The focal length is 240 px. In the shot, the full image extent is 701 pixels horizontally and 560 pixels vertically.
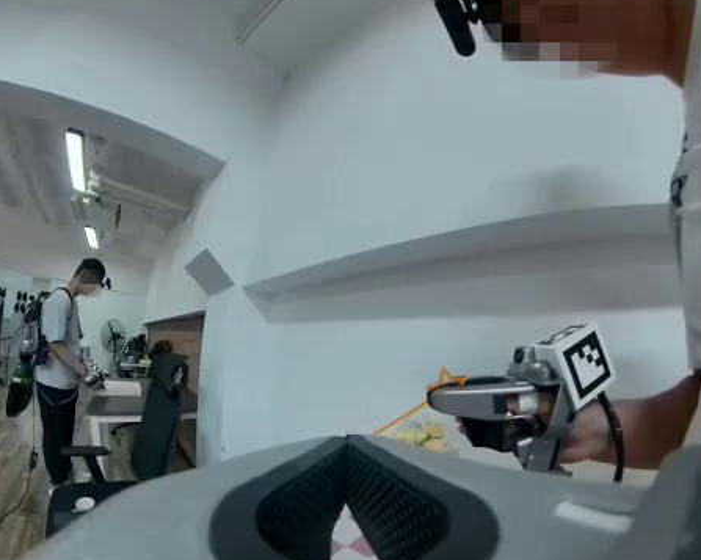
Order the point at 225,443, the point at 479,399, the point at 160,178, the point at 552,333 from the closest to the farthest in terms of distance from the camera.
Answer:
the point at 479,399 < the point at 552,333 < the point at 225,443 < the point at 160,178

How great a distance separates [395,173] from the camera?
616 mm

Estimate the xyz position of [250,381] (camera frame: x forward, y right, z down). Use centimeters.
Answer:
(94.8, -45.8, 44.8)

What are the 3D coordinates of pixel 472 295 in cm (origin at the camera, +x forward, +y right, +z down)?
(55.9, 30.7, 3.2)

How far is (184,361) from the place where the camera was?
0.82 meters

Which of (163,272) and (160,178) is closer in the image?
(160,178)

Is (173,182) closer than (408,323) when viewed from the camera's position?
No

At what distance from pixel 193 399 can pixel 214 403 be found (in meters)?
0.82

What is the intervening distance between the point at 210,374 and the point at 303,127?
1.28 metres

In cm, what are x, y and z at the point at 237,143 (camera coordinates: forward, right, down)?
(119.1, -60.9, -77.5)

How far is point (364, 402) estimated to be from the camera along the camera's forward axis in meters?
0.66

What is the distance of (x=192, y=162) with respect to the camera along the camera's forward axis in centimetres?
112.6

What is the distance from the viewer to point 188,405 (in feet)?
4.18

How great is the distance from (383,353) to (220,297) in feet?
2.93

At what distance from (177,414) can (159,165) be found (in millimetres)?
3328

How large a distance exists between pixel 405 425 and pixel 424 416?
0.196ft

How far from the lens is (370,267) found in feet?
2.38

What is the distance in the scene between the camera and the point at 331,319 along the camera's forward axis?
2.759 feet

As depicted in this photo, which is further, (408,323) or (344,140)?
(344,140)

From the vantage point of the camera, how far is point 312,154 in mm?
931

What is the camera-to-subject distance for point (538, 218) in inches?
14.86

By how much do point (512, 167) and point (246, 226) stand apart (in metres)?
1.05

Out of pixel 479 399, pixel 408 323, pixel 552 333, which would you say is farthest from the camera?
pixel 408 323
